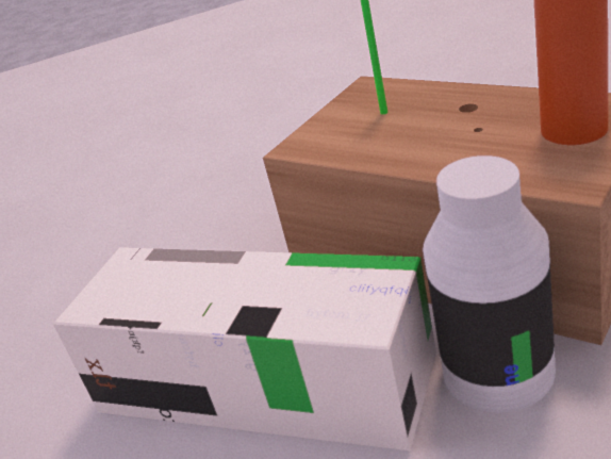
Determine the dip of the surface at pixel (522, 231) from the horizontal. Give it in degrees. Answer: about 61 deg
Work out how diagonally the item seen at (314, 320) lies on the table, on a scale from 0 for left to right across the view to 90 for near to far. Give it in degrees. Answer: about 20 deg
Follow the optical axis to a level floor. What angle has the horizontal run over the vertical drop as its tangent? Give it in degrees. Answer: about 57 deg
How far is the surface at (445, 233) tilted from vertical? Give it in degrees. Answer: about 29 deg
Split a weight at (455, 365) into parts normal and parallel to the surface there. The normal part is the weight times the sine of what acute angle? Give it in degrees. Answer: about 0 deg
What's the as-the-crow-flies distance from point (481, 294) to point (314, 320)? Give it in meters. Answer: about 0.065 metres
